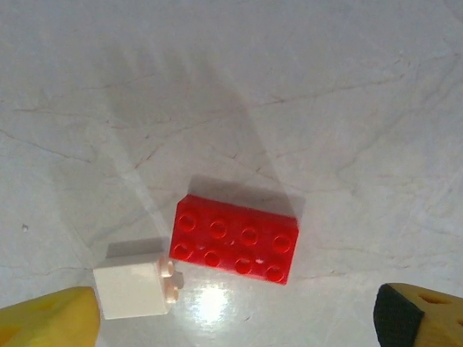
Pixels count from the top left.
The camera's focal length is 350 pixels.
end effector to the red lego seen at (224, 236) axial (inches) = 2.9
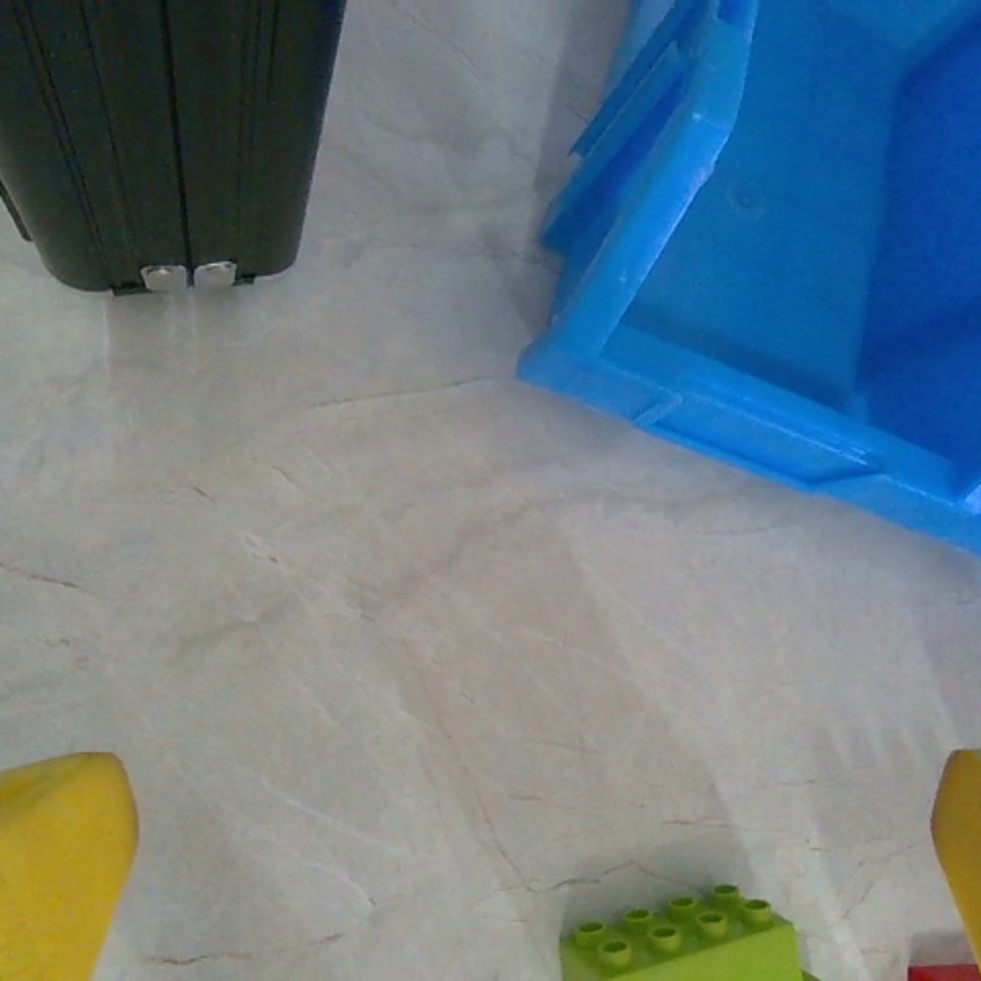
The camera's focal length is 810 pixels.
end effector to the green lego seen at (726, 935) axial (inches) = 3.3
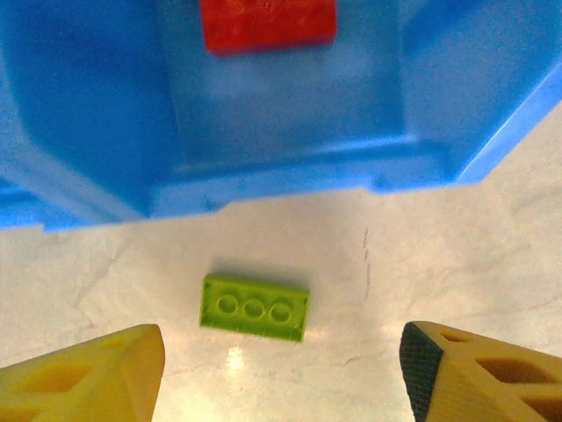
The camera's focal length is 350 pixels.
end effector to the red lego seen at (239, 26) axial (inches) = 4.8
